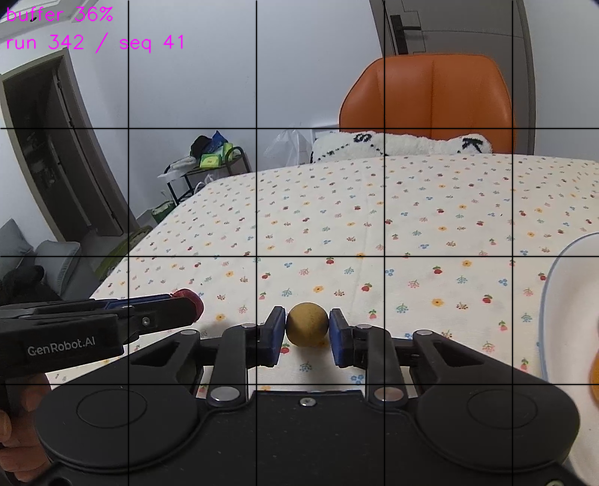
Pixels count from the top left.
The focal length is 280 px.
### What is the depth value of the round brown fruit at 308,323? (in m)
0.129 m.

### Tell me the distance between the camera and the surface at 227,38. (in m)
1.313 m.

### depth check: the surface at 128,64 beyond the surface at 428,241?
Yes.

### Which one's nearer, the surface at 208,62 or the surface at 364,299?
The surface at 364,299.

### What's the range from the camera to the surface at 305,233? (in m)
0.275 m.

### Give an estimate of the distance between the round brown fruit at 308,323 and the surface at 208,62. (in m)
1.910 m.

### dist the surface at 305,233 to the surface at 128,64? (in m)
2.357 m.

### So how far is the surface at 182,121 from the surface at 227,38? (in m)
0.715 m.

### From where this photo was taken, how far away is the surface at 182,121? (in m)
1.762 m.

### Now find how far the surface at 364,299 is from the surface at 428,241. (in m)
0.080 m.

